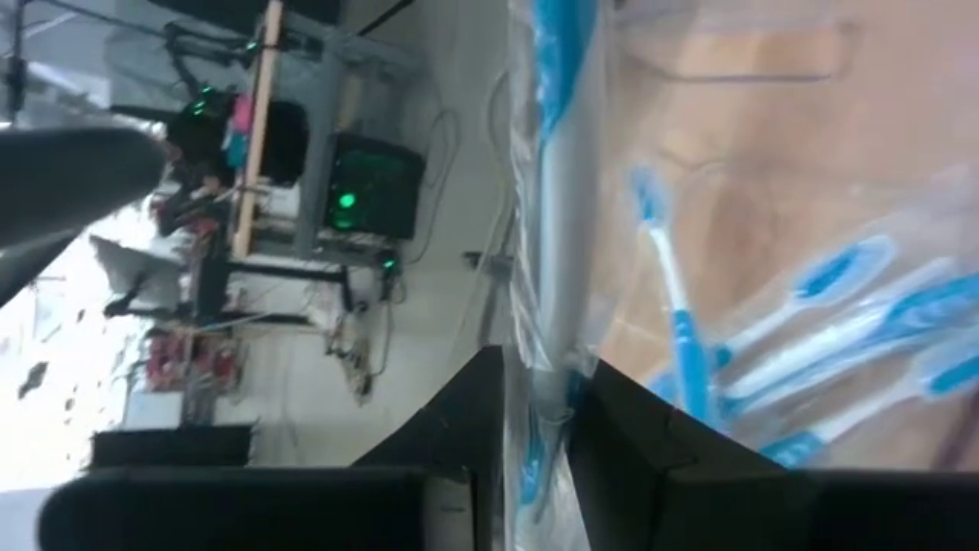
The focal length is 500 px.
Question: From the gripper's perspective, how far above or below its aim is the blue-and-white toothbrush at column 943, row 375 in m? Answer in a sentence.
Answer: Jog 0.016 metres down.

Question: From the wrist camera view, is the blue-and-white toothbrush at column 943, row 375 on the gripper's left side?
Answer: no

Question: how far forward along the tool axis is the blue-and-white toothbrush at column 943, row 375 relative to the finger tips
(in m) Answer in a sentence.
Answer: That'd be 0.022 metres.

